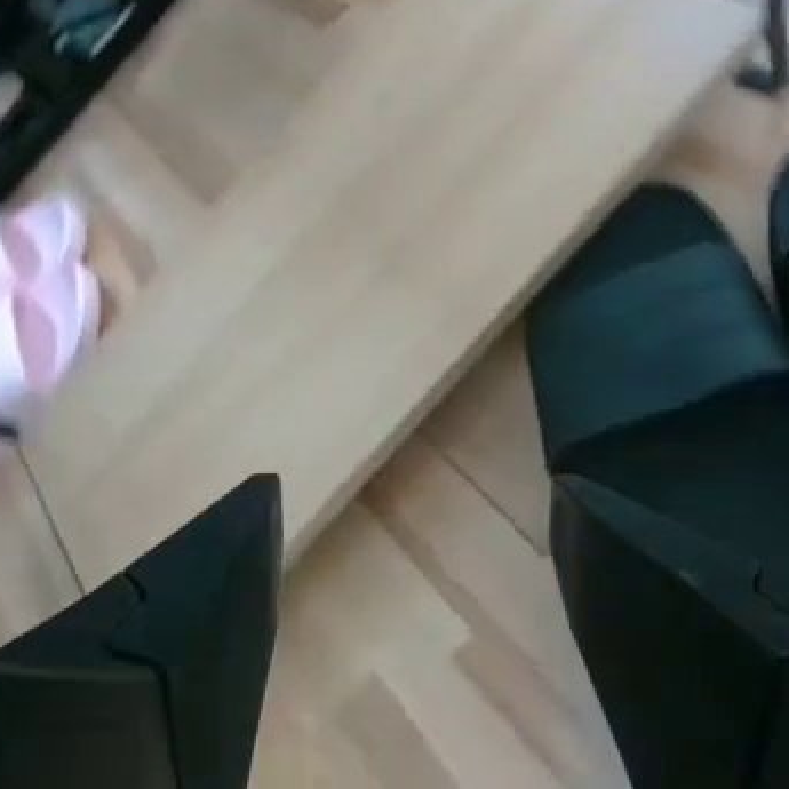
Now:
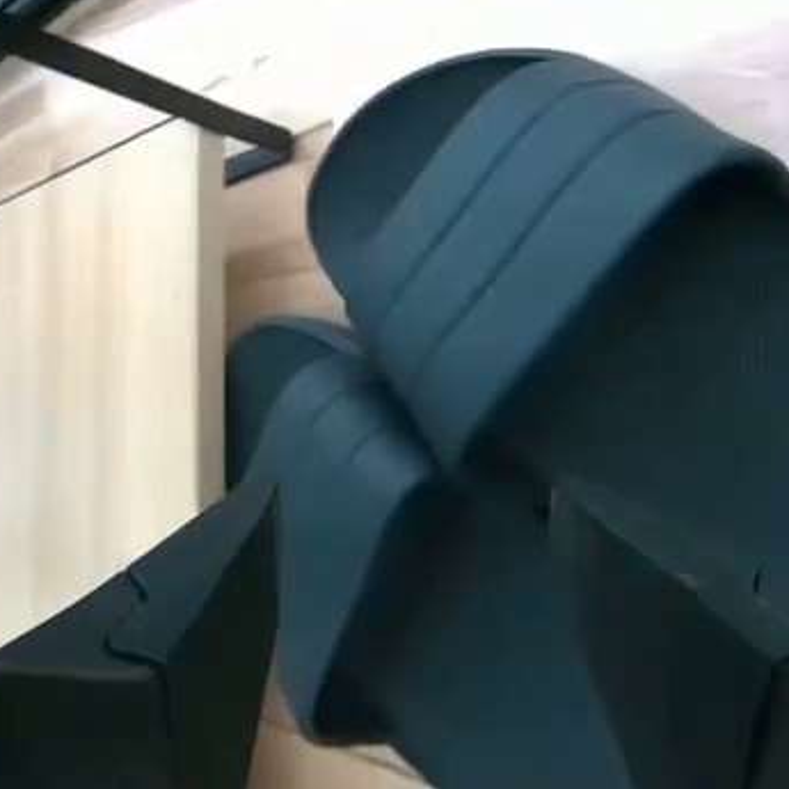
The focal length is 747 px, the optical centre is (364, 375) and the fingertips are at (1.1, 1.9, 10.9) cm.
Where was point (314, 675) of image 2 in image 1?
[582, 434]
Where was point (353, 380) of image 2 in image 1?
[745, 283]
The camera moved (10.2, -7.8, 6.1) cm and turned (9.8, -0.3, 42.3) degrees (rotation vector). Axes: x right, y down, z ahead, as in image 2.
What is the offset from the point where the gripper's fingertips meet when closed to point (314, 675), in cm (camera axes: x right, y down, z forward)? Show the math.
In image 1: (582, 434)
Lens distortion: small
Without the rotation = (582, 434) rotated by (-9.8, 0.3, -42.3) degrees = (616, 386)
Disparity in x = 616 − 314 = 302 px
Pixels from centre = 616 − 364 = 252 px
Depth = (focal length × move right − pixels from centre × move ahead) / disparity = (747 × 10.2 − 252 × 6.1) / 302 = (7619.4 − 1537.2) / 302 = 6082.2 / 302 = 20.1 cm
Right of the camera = (x − centre x) × depth / focal length = (314 − 364) × 20.1 / 747 = -1.3 cm
Down from the camera = (y − centre y) × depth / focal length = (675 − 375) × 20.1 / 747 = 8.1 cm
From the fingertips = (right, down, depth) − fingertips = (-1.3, 8.1, 20.1) − (1.1, 1.9, 10.9) = (-2.4, 6.2, 9.2) cm
Between the fingers? no
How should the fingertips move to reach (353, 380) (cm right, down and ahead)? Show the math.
In image 1: (745, 283)
Lens distortion: small
Without the rotation = (745, 283) rotated by (-9.8, 0.3, -42.3) degrees = (624, 174)
Disparity in x = 624 − 353 = 271 px
Pixels from centre = 624 − 364 = 260 px
Depth = (focal length × move right − pixels from centre × move ahead) / disparity = (747 × 10.2 − 260 × 6.1) / 271 = (7619.4 − 1586) / 271 = 6033.4 / 271 = 22.3 cm
Right of the camera = (x − centre x) × depth / focal length = (353 − 364) × 22.3 / 747 = -0.3 cm
Down from the camera = (y − centre y) × depth / focal length = (380 − 375) × 22.3 / 747 = 0.1 cm
From the fingertips = (right, down, depth) − fingertips = (-0.3, 0.1, 22.3) − (1.1, 1.9, 10.9) = (-1.4, -1.8, 11.4) cm
Between the fingers? no
